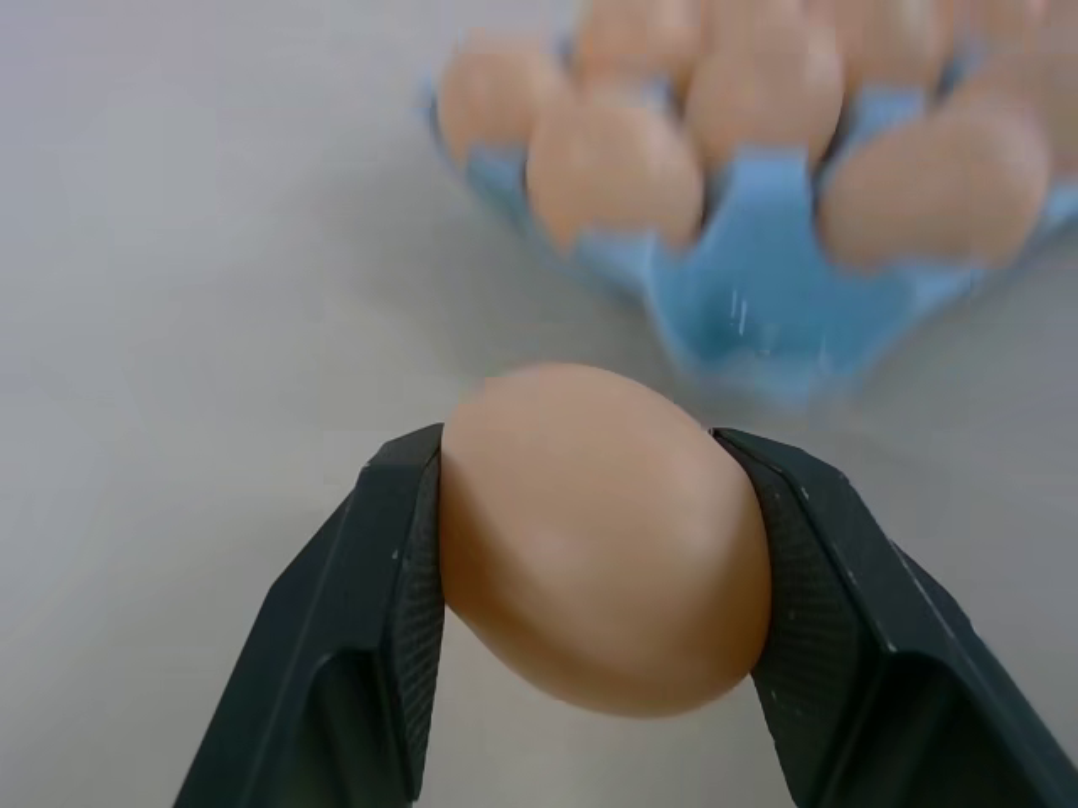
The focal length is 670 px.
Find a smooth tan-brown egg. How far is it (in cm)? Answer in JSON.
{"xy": [608, 568], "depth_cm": 7.4}
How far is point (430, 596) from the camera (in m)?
0.076
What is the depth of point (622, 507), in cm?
7.6
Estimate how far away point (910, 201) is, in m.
0.139
